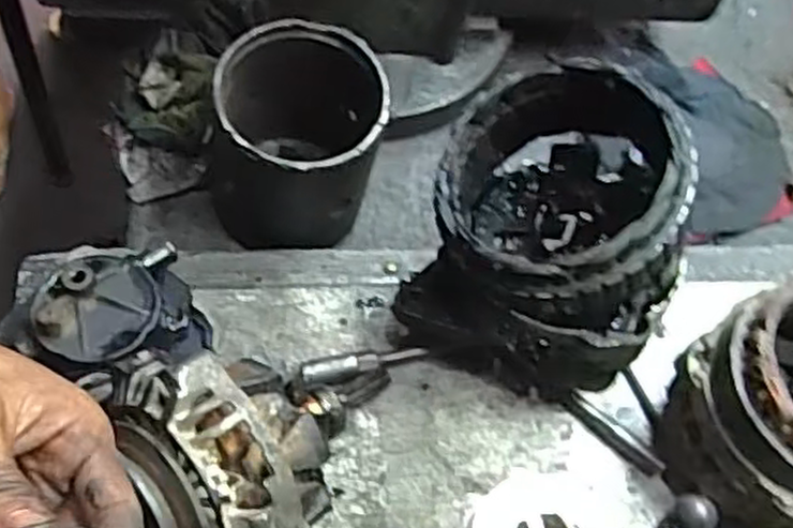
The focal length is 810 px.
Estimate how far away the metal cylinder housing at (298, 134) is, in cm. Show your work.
Edge pixels: (298, 19), (298, 249)
True size ~ 15.4 cm
Apparent size = 249 - 19 = 230 px
Depth = focal length * true size / apparent size = 810 * 15.4 / 230 = 54.2 cm
